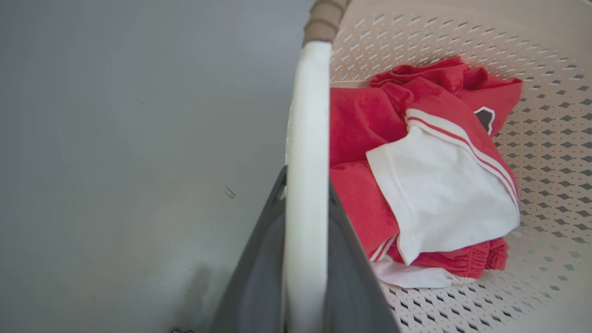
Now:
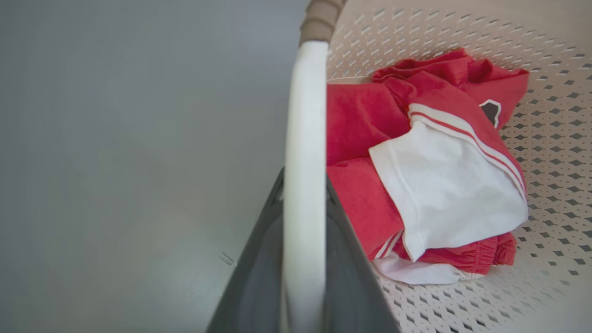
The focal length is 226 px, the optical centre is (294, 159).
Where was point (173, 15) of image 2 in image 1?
out of view
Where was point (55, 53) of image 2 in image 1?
[81, 19]
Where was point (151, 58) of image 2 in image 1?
[165, 28]
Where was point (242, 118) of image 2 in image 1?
[243, 83]
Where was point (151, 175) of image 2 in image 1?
[159, 130]
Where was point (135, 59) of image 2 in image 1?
[151, 29]
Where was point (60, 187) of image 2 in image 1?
[77, 134]
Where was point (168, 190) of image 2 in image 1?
[173, 143]
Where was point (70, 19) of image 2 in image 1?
out of view
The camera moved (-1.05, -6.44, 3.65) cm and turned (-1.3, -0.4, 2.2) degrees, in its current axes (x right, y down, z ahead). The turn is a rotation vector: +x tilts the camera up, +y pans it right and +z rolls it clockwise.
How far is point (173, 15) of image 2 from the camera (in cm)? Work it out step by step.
Same point in image 1: out of view, so can't triangulate
Depth ≈ 30.5 cm
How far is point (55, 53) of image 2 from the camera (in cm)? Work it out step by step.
Same point in image 1: (81, 19)
Lens distortion: too large to triangulate
Depth ≈ 26.6 cm
